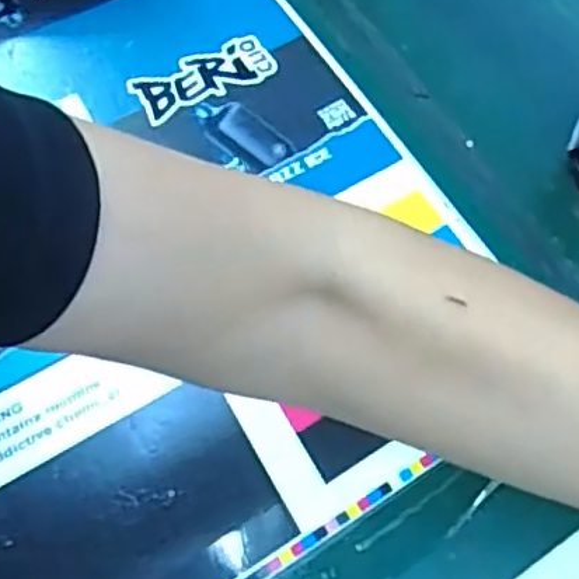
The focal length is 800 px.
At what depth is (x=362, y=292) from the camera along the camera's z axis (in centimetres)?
27.4

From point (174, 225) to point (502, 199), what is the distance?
257 millimetres

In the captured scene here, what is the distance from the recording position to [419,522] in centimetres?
37.5

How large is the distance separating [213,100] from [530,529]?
287 mm

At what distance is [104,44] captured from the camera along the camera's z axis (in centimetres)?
49.5

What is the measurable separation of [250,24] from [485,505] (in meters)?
0.31

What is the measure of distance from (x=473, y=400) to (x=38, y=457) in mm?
214

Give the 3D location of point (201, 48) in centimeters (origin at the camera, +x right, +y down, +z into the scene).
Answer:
(-5.5, -14.9, 48.7)

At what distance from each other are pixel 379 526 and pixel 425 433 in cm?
9.6

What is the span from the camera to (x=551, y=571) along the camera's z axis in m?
0.36

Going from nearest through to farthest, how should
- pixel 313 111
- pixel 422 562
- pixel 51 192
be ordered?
pixel 51 192 → pixel 422 562 → pixel 313 111

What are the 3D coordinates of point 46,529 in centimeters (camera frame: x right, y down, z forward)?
(-10.4, 10.2, 38.2)

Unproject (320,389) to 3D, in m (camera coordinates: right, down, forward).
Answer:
(0.012, 0.034, 0.294)

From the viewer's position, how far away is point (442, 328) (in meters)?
0.27

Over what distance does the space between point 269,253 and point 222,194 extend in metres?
0.03

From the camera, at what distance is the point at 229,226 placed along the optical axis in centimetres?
26.8

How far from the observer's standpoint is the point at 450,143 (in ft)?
1.54

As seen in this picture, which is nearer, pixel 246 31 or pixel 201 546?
pixel 201 546

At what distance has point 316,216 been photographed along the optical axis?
0.28 meters

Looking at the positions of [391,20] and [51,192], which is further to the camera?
[391,20]

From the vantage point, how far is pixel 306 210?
0.28m

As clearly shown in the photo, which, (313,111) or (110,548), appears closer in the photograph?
(110,548)

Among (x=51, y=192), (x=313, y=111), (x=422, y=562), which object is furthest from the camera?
(x=313, y=111)
